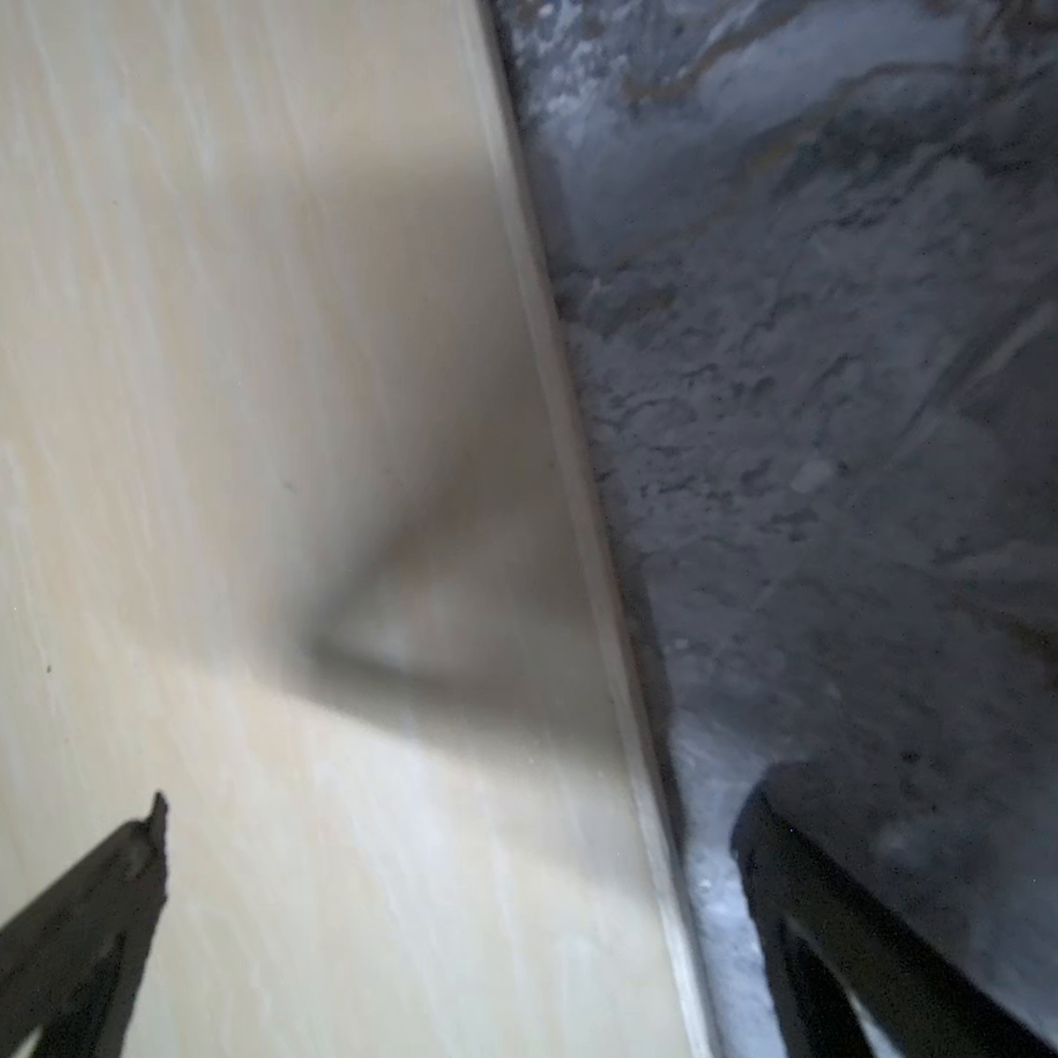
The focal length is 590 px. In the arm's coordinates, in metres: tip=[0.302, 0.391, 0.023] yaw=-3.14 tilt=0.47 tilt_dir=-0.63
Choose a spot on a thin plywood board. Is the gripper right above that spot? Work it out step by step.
Thin plywood board: pixel (111, 317)
Where the gripper would land: (493, 801)
Offset right in the picture ≈ -0.079 m
Offset up in the picture ≈ 0.081 m
Picture right, in the arm's axes = (cos(yaw), sin(yaw)) = (cos(-3.14), sin(-3.14)) = (-1.000, -0.002)
Picture up, in the arm's axes = (-sin(yaw), cos(yaw)) = (0.002, -1.000)
Move = offset right * picture right + offset up * picture up = -0.079 * (-1.000, -0.002) + 0.081 * (0.002, -1.000) = (0.079, -0.081) m
New position = tip + move = (0.302, 0.391) + (0.079, -0.081) = (0.381, 0.310) m
Length of the move = sqrt(0.079^2 + (-0.081)^2) = 0.113 m
Lined up (within 0.02 m)? 0.113 >= 0.02, so no
